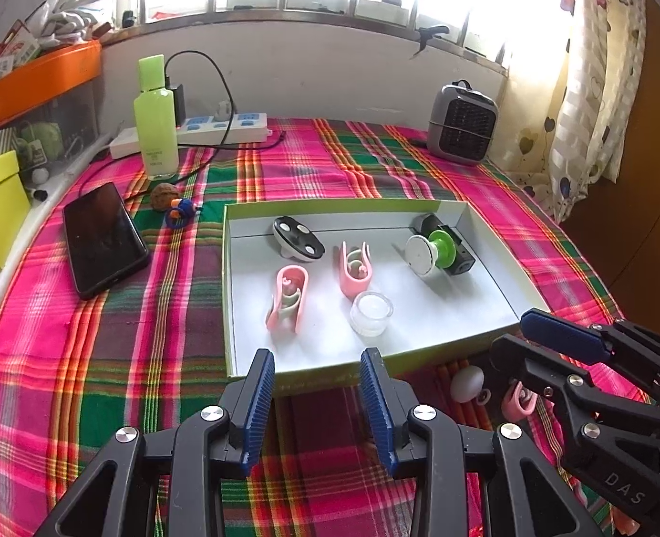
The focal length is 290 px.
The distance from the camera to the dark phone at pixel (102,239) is 8 inches.
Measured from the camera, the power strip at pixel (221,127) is 15 inches away.
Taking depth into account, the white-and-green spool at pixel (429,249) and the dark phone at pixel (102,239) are 11 inches apart.
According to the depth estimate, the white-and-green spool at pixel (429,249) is 9 inches from the camera.
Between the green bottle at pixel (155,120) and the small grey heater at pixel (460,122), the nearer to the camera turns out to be the green bottle.
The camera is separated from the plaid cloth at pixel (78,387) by 5 inches.
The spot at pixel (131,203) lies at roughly 10 inches from the camera.
